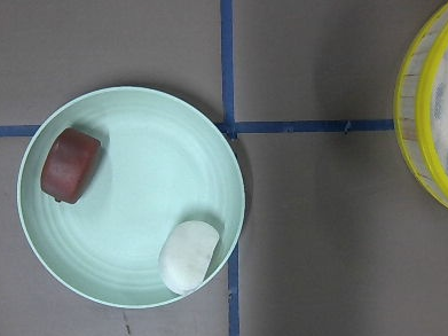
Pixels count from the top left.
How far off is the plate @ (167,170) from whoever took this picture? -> I'd say 490 mm.
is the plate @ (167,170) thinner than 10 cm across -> no
